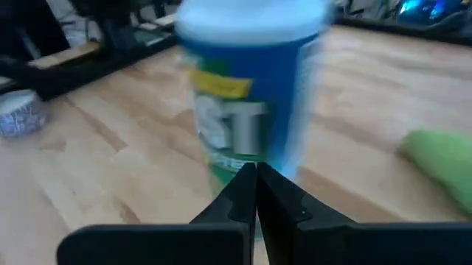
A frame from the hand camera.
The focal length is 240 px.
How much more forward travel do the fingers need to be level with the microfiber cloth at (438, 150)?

The fingertips would draw level with the microfiber cloth at (438, 150) after a forward move of 8.7 centimeters.

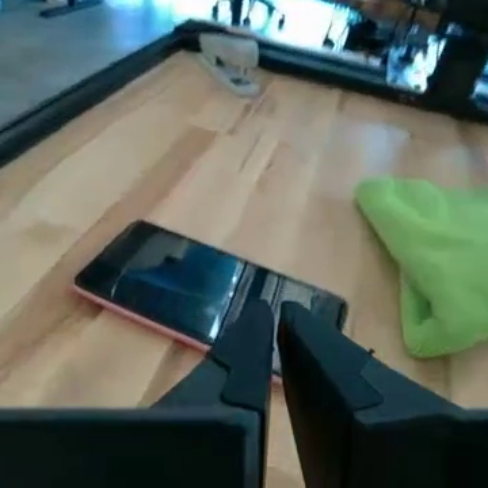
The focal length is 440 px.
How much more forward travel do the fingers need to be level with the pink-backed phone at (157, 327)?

The fingertips would draw level with the pink-backed phone at (157, 327) after a forward move of 11.2 centimeters.

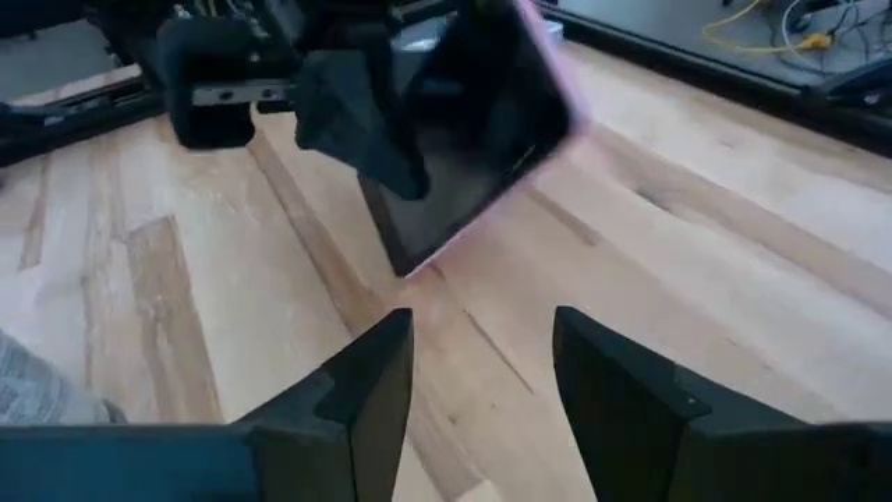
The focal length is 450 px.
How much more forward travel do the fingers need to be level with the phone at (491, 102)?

The fingertips would draw level with the phone at (491, 102) after a forward move of 8.6 centimeters.

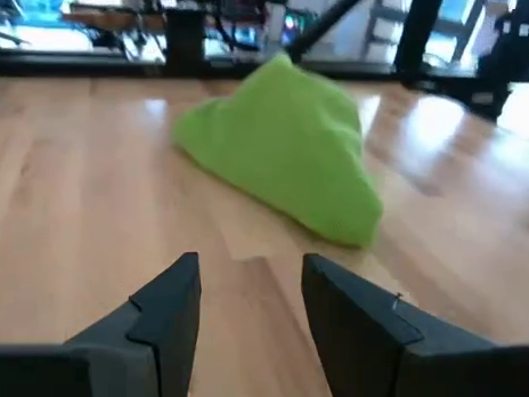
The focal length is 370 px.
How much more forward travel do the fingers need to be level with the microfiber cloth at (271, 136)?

The fingertips would draw level with the microfiber cloth at (271, 136) after a forward move of 16.2 centimeters.

